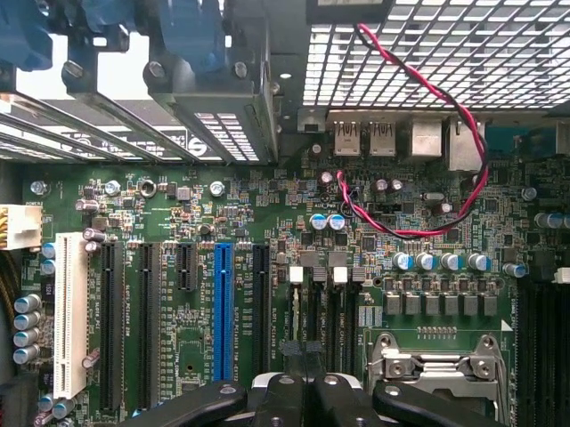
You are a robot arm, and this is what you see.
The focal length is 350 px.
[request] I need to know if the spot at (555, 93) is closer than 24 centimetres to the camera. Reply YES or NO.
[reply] YES.
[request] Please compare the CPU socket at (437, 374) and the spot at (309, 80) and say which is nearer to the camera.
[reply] The spot at (309, 80).
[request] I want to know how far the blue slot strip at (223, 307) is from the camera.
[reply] 18.6 centimetres.
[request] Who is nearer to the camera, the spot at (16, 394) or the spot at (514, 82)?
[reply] The spot at (514, 82).
